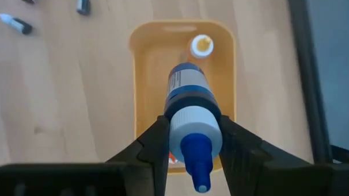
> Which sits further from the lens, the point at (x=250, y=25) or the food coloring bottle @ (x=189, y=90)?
point at (x=250, y=25)
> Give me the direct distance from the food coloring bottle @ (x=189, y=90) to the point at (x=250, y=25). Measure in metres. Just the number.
0.282
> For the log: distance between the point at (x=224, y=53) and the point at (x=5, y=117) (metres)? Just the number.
0.371
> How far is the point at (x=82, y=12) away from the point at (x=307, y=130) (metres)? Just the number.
0.442
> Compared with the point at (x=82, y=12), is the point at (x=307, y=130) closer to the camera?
no
